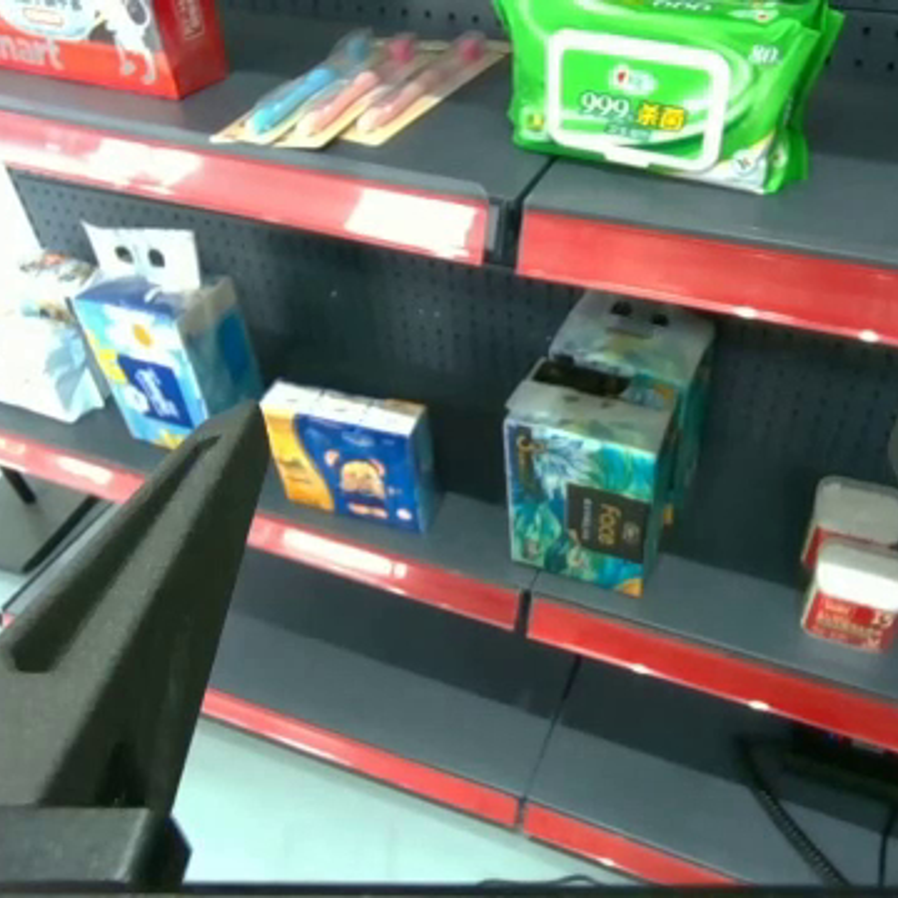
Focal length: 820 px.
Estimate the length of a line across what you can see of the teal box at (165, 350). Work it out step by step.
Physical size ≈ 15.8 cm
Edge pixels: (104, 379), (241, 317)
Apparent size = √((241 − 104)² + (379 − 317)²) = 150 px
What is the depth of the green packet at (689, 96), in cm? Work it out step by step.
Physical size ≈ 18.2 cm
Edge pixels: (515, 96), (806, 96)
Apparent size = 806 − 515 = 291 px
Distance = focal length × physical size / apparent size = 820 × 18.2 / 291 = 51.3 cm
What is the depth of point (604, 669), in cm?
111.4
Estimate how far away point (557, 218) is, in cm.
50.2
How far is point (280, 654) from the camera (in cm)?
112.4
